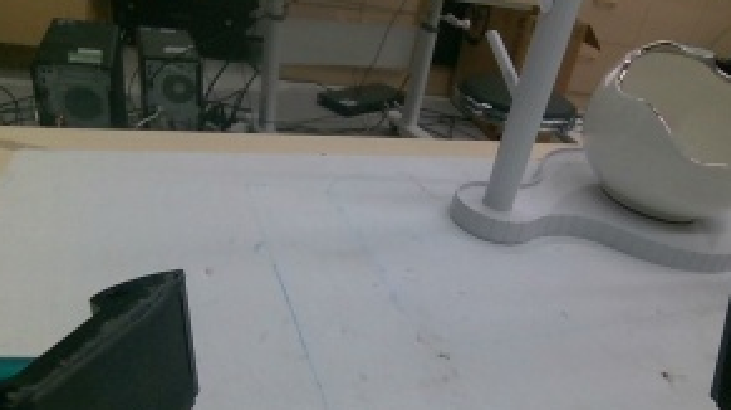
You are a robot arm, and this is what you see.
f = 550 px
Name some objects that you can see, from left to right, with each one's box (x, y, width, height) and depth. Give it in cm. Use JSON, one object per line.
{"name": "black speaker", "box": [30, 20, 98, 108], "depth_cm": 125.6}
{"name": "black speaker", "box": [136, 28, 67, 103], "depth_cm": 150.7}

